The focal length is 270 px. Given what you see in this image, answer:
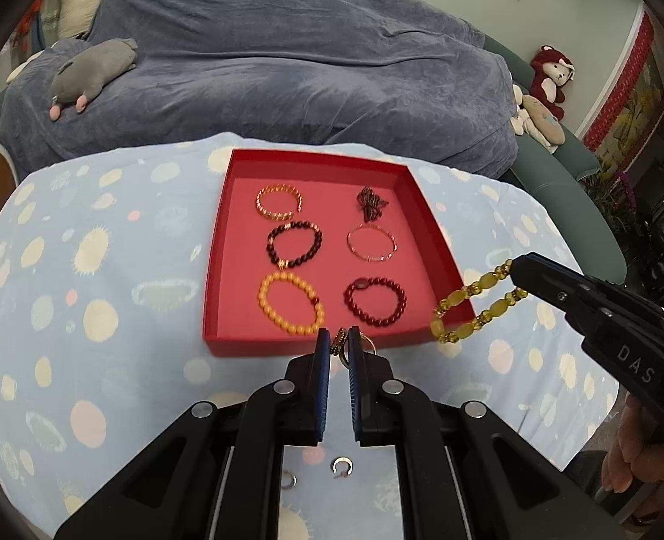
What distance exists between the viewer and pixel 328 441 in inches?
7.48

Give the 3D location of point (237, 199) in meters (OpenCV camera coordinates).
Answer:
(-0.116, -0.086, 0.310)

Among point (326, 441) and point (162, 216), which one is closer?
point (326, 441)

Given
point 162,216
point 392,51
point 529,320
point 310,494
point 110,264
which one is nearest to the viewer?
point 310,494

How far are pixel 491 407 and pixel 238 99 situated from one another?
88.6 centimetres

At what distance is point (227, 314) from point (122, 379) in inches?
4.87

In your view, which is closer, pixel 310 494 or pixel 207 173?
pixel 310 494

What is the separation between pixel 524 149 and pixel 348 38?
0.988 metres

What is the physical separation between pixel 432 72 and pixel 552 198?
76.9 cm

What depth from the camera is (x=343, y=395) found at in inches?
8.52

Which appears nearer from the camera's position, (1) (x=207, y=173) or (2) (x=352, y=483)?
(2) (x=352, y=483)

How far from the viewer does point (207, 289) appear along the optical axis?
188 millimetres

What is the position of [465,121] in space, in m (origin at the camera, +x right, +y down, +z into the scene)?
(0.535, -0.599, 0.865)

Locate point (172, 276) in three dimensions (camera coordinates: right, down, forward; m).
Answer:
(-0.161, 0.008, 0.236)

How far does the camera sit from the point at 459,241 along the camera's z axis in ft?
1.197

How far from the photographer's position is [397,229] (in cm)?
34.2

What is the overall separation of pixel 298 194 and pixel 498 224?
360 mm

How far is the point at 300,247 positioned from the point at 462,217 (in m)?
0.280

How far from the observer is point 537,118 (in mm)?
1153

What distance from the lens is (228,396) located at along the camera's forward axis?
7.59 inches

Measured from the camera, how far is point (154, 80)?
1.910 feet

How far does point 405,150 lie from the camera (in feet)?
2.864

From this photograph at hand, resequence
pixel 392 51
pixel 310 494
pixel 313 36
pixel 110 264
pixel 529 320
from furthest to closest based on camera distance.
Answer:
pixel 392 51, pixel 313 36, pixel 529 320, pixel 110 264, pixel 310 494
